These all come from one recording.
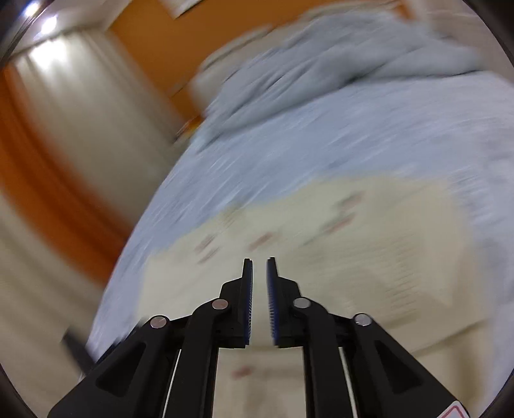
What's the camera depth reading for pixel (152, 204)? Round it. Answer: 69 centimetres
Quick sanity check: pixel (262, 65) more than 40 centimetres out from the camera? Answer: Yes
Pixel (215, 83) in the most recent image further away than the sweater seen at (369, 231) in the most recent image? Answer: Yes
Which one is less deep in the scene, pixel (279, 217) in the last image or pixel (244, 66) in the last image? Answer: Pixel (279, 217) in the last image
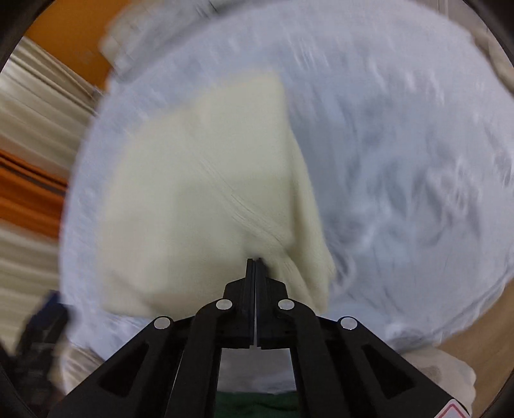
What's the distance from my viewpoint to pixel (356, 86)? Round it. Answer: 19 centimetres
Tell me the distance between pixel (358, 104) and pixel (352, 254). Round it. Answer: 16 centimetres
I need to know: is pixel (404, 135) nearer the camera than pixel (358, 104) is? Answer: Yes
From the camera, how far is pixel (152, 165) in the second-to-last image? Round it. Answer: 145 centimetres
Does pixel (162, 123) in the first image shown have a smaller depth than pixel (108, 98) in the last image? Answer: No
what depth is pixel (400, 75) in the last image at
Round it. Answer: 16 centimetres
